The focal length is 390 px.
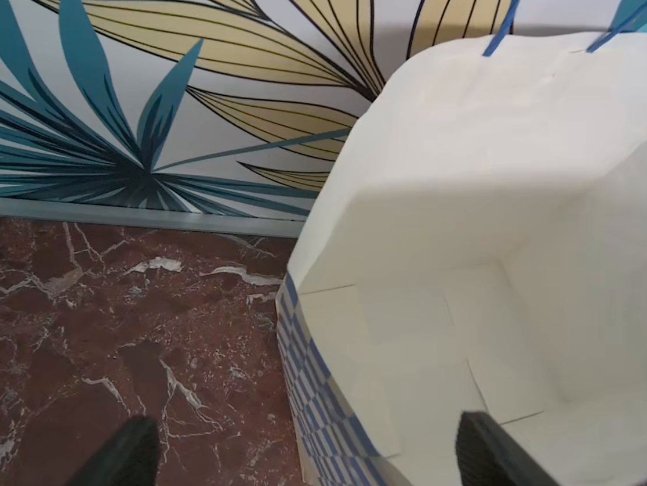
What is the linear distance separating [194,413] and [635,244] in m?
0.389

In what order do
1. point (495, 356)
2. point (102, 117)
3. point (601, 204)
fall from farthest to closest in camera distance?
point (495, 356)
point (601, 204)
point (102, 117)

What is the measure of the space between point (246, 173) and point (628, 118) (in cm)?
31.6

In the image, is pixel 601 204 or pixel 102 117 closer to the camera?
pixel 102 117

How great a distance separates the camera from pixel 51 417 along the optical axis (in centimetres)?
33.3

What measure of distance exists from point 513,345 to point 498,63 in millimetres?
306

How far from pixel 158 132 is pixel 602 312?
0.420 metres

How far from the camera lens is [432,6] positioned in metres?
0.248

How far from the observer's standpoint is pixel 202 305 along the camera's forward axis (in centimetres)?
39.4

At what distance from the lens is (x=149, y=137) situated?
34.1 cm

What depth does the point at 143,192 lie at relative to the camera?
0.415 metres

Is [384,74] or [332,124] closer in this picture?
[384,74]

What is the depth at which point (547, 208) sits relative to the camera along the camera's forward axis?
37.0 centimetres

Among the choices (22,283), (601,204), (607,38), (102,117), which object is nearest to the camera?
(607,38)

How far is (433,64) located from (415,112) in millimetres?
31

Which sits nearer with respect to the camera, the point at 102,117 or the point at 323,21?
the point at 323,21

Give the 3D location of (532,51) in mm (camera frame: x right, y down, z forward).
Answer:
(120, -104, 222)

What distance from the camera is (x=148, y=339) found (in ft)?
1.218

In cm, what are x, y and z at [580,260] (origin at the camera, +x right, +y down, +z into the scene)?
(23.5, 1.3, 37.1)

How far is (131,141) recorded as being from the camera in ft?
1.130

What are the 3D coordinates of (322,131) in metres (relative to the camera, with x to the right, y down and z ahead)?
(-0.002, -0.095, 0.344)

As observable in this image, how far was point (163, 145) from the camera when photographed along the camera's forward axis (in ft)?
1.149

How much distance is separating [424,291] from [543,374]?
0.463ft
